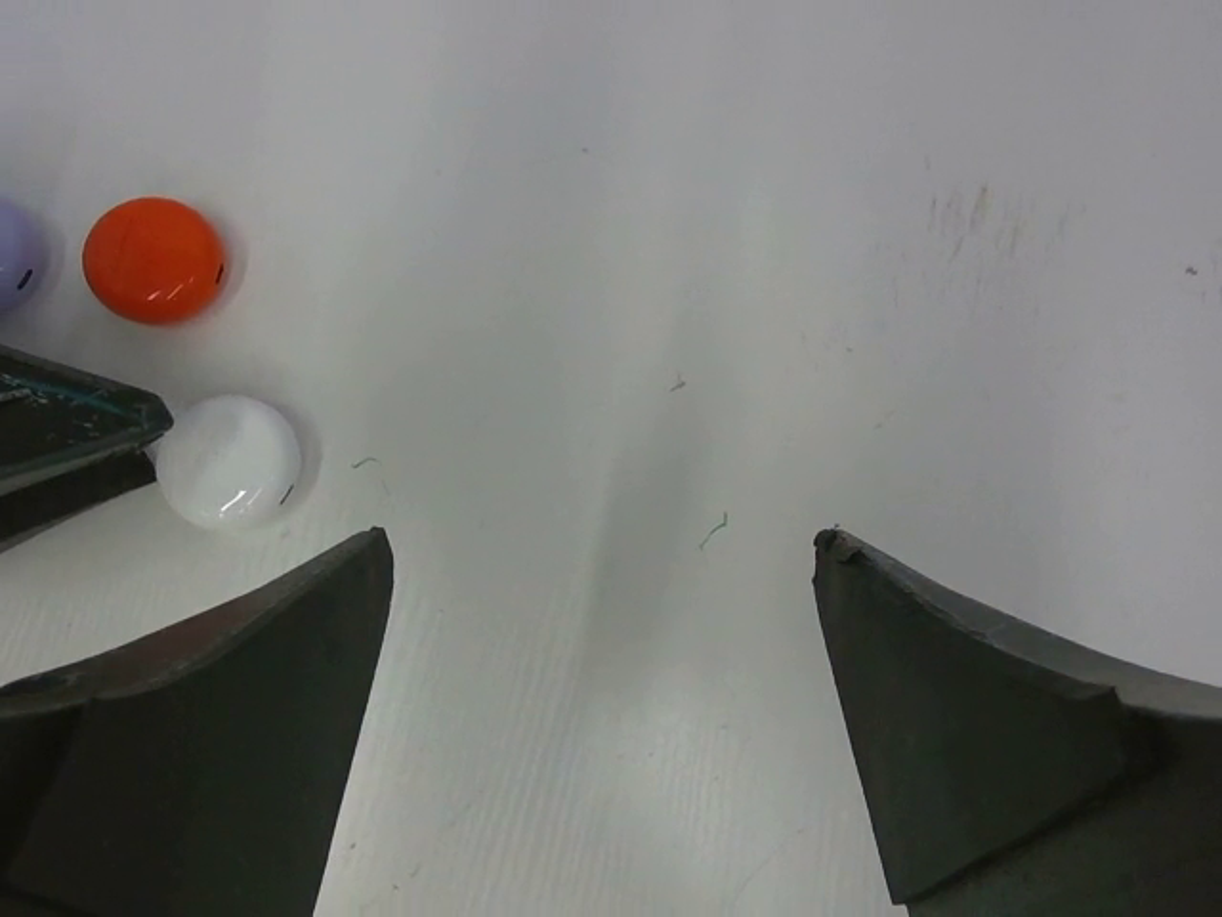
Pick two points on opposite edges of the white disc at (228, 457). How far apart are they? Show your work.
Real size ≈ 5.0 cm
Edges: (196, 524), (257, 401)
Apparent size = √((257 - 196)² + (524 - 401)²) = 137 px
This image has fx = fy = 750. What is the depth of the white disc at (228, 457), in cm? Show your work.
Depth = focal length · real size / apparent size = 750 · 5.0 / 137 = 27.4 cm
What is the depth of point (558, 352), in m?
0.294
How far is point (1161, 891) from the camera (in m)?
0.062
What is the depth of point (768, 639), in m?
0.279
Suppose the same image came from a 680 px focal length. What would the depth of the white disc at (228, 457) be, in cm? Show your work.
Depth = focal length · real size / apparent size = 680 · 5.0 / 137 = 24.8 cm
